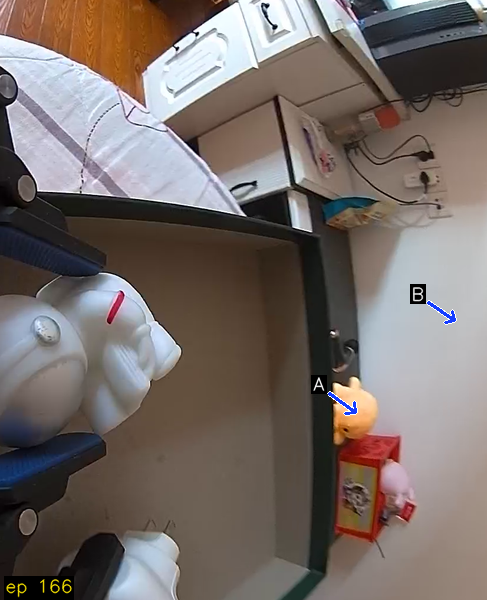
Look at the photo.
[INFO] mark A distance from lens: 38.2 inches
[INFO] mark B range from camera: 40.7 inches
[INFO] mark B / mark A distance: 17.7 inches
